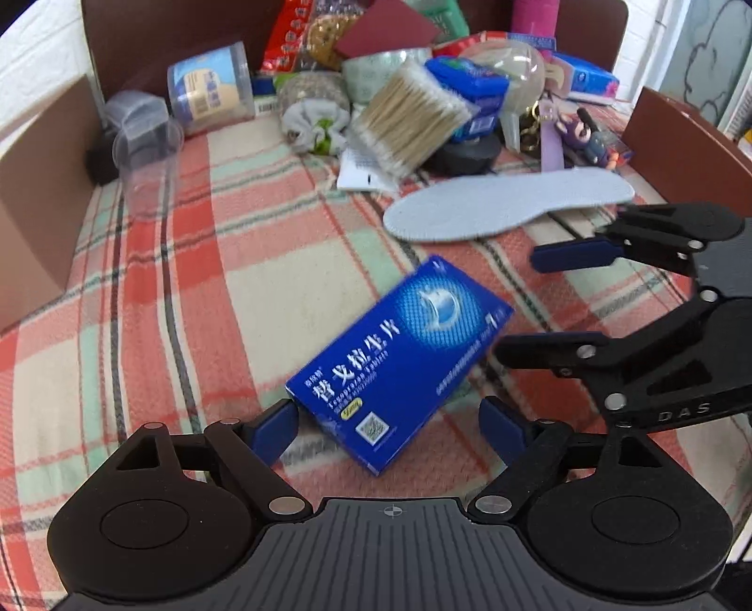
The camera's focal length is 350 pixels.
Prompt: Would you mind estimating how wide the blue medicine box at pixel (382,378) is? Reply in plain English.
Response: 5.4 cm or so.

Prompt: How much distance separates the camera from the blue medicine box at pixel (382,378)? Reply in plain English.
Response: It's 15.1 cm away.

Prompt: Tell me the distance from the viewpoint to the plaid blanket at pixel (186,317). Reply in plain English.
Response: Somewhere near 18.2 cm.

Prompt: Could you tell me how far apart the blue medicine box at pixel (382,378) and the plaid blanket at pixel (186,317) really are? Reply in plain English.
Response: About 12.3 cm, straight-line.

